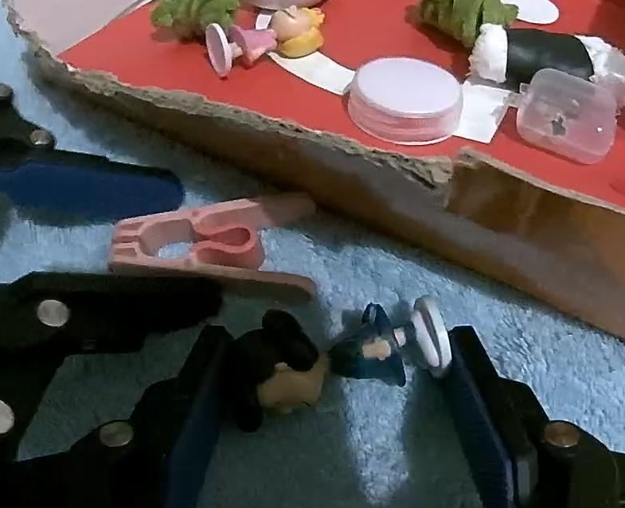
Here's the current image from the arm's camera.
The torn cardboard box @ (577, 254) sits 93 mm from the camera.
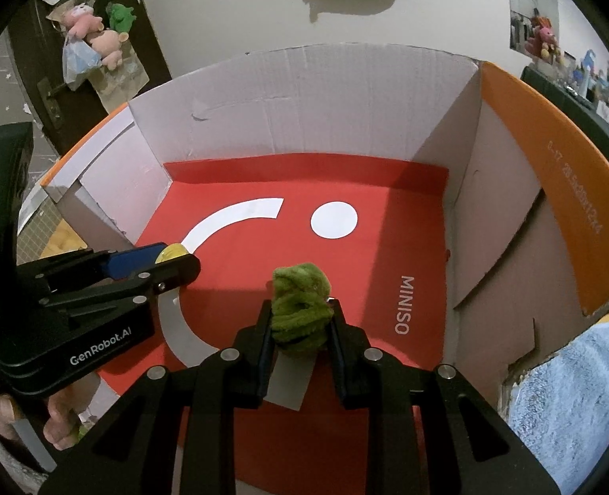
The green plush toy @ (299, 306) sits 105 mm from the camera.
